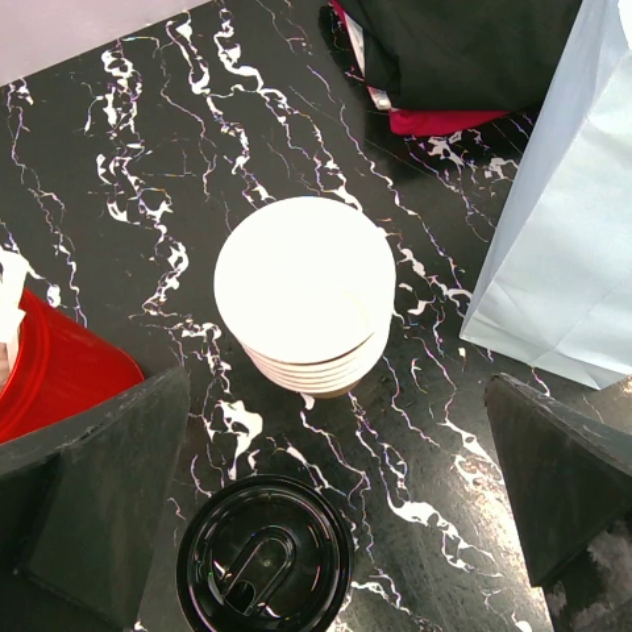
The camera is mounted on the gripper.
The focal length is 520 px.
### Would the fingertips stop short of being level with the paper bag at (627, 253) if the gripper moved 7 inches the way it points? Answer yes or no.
no

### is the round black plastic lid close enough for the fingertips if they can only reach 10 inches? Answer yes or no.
yes

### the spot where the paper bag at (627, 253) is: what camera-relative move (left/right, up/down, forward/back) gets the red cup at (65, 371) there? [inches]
right: 11.0 inches, up: 2.3 inches, back: 2.0 inches

